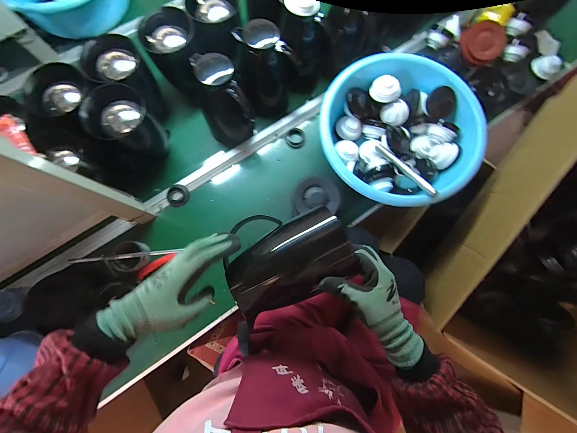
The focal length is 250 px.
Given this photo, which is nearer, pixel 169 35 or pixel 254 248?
pixel 254 248

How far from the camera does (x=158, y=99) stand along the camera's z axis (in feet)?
2.21

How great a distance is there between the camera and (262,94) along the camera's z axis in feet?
2.18

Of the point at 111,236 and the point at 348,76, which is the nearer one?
the point at 348,76

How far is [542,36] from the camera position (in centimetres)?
82.5

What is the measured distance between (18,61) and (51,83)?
35.1cm

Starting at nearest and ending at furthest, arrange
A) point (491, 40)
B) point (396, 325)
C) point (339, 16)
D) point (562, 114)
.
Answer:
point (396, 325) → point (562, 114) → point (339, 16) → point (491, 40)

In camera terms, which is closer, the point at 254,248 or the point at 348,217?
the point at 254,248

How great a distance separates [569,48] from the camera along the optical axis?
2.910ft

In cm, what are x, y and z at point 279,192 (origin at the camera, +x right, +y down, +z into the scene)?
(-2.7, -6.8, 70.1)

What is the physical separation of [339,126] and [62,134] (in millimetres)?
649

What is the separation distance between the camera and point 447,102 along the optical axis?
67.1 cm

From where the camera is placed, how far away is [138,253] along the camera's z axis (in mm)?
602

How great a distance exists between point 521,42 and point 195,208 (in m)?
1.12

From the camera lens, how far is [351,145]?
0.68 meters

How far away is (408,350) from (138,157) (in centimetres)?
74.1

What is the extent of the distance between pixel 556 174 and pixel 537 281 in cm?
42.3

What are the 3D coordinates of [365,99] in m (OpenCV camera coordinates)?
(0.214, -0.323, 0.680)

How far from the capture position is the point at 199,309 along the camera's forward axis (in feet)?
1.09

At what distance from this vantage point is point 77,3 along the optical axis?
0.69 meters

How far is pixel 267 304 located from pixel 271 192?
14.50 inches

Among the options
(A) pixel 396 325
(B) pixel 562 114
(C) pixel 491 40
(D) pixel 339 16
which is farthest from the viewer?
(C) pixel 491 40

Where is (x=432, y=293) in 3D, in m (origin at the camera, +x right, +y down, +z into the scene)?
(0.372, 0.199, 0.633)
